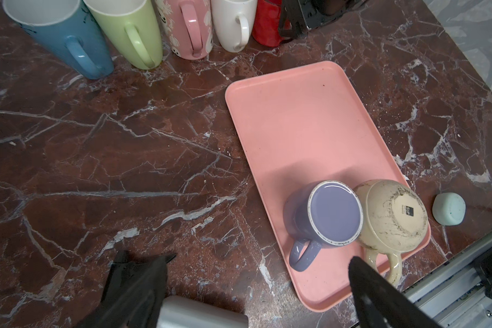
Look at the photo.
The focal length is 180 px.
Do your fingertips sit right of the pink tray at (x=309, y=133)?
nope
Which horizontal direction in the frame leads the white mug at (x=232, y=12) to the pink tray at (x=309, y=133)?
right
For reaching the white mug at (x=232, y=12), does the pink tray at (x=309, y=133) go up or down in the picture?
up
